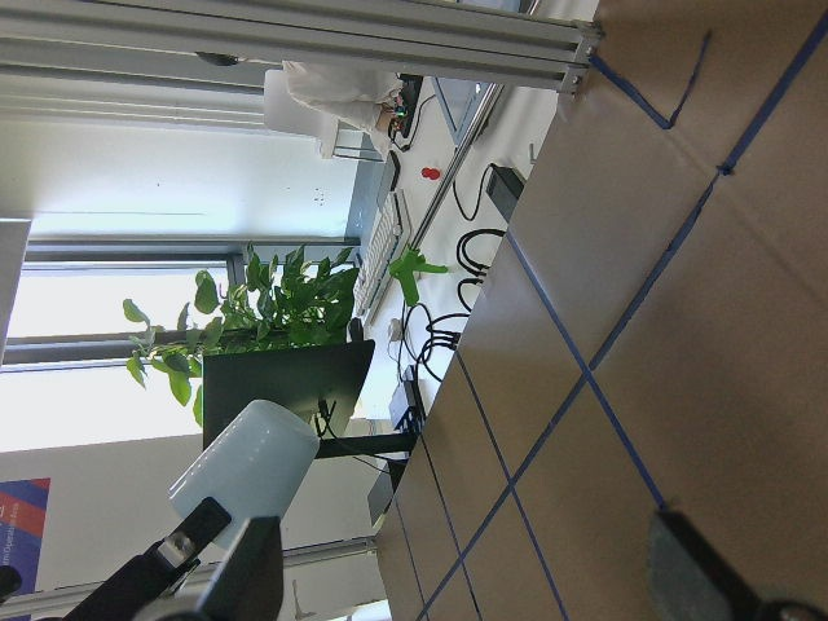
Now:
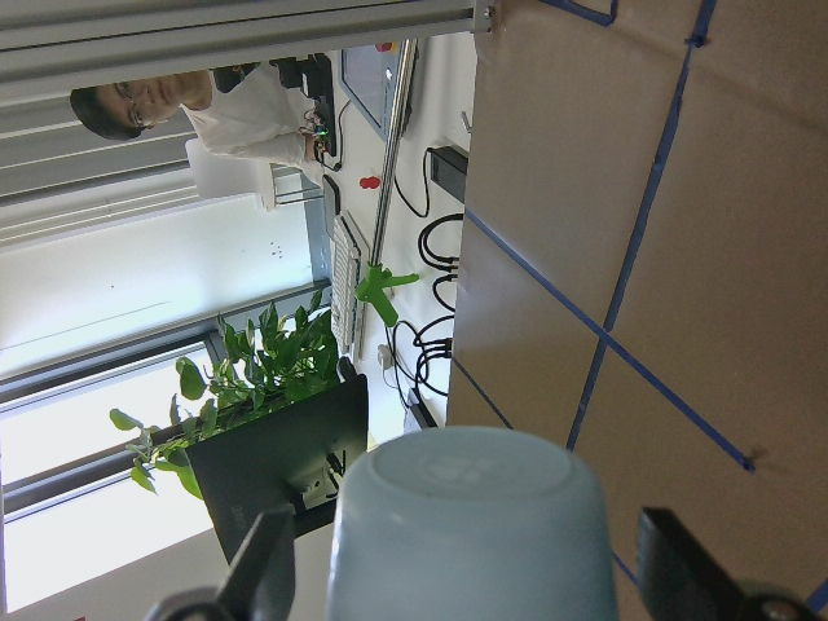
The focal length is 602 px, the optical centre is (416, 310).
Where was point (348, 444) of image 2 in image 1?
[340, 396]
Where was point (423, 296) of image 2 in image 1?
[447, 289]
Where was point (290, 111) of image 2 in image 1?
[374, 82]
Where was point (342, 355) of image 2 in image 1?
[355, 316]
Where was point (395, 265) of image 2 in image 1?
[430, 254]
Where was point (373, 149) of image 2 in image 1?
[442, 145]
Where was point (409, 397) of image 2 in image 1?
[405, 373]
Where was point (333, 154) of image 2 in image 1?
[405, 135]
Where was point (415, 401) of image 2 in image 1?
[410, 378]
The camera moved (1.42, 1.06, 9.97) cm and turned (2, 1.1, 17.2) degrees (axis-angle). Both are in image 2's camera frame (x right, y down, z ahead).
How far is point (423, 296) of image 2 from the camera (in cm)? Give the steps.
Match in image 1: (447, 289)
Lens distortion: small
With the camera's turn undone = (447, 289) rotated by (-2, -1.1, -17.2) degrees = (431, 303)
Disparity in x = 431 - 423 = 8 px, too small to triangulate
Estimated depth ≈ 104.4 cm
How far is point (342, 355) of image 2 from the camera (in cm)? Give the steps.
Match in image 1: (355, 316)
Lens distortion: small
With the camera's turn undone = (355, 316) rotated by (-2, -1.1, -17.2) degrees = (351, 356)
Disparity in x = 351 - 342 = 9 px, too small to triangulate
Estimated depth ≈ 160.6 cm
